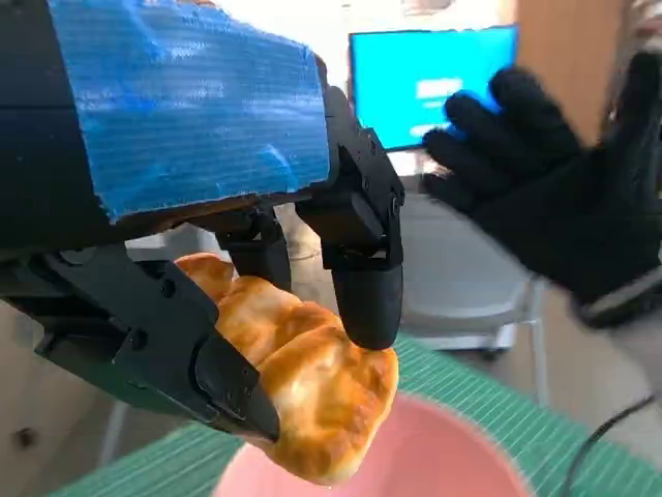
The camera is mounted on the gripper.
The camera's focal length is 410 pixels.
Report the depth value at the pink bowl at pixel (423, 461). 31.3 centimetres
